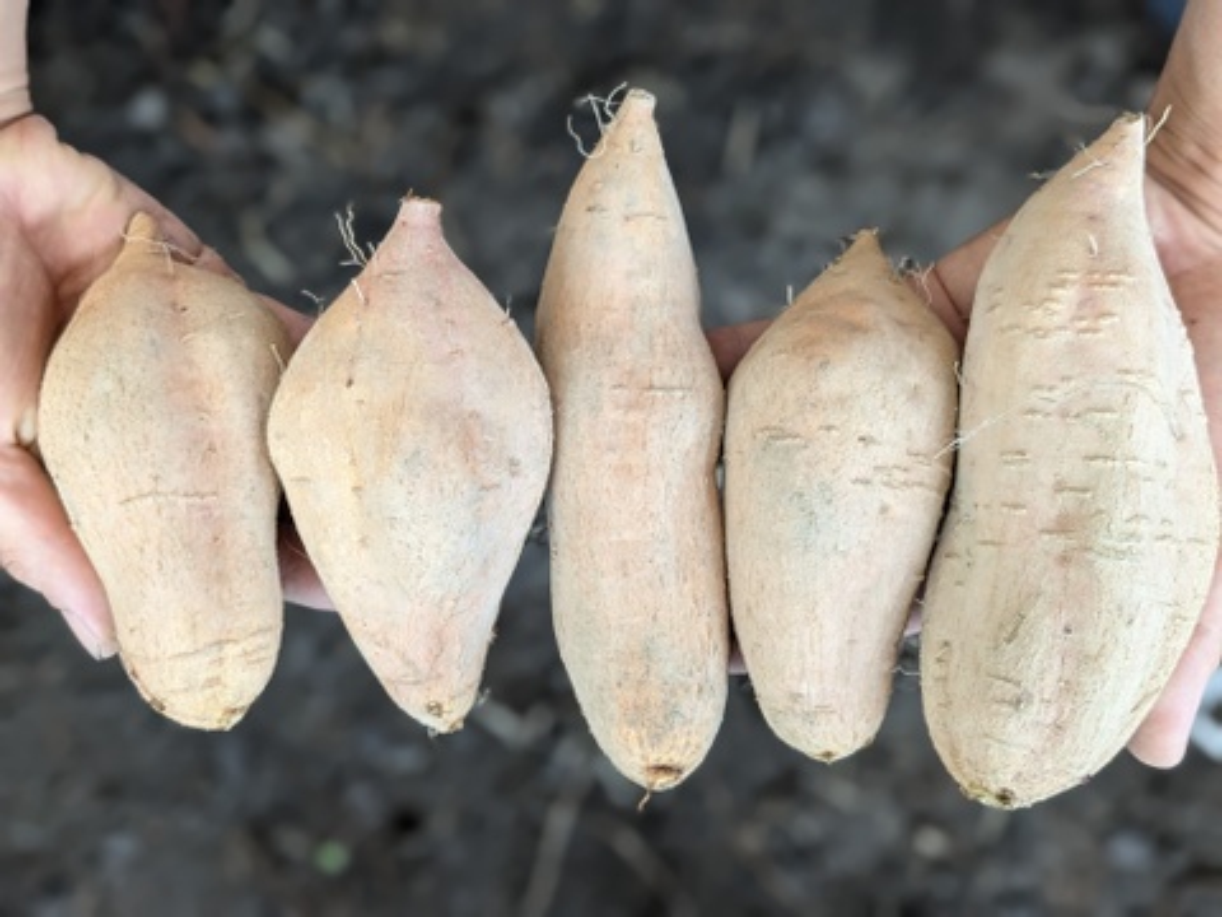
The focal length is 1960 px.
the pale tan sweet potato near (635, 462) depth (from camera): 47 centimetres.
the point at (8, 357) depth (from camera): 49 centimetres.
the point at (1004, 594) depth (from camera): 44 centimetres.
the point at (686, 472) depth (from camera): 47 centimetres.
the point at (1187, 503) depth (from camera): 44 centimetres.
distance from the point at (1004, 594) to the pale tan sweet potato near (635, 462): 9 centimetres.
